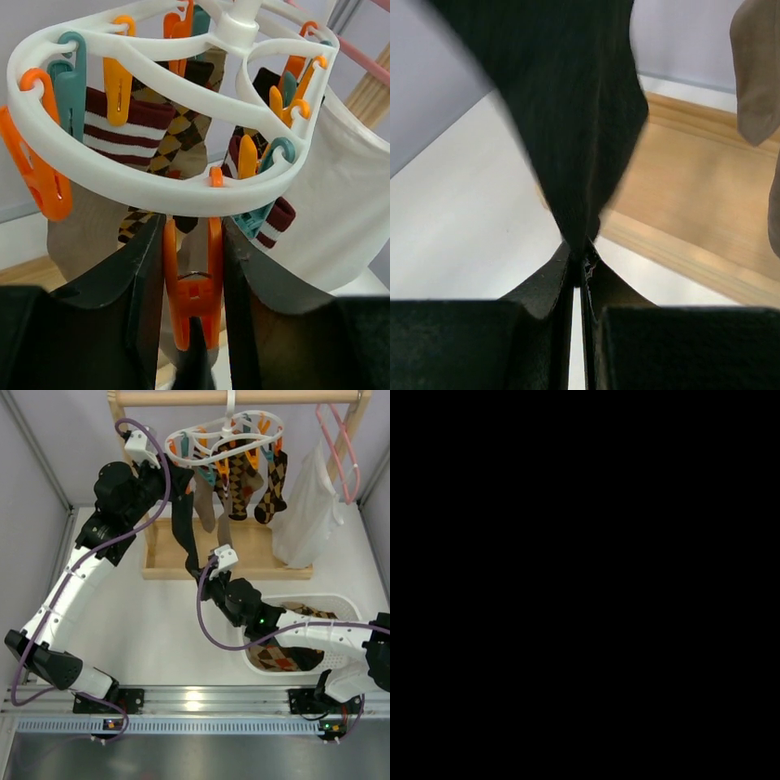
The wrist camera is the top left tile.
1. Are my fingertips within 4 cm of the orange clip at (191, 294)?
Yes
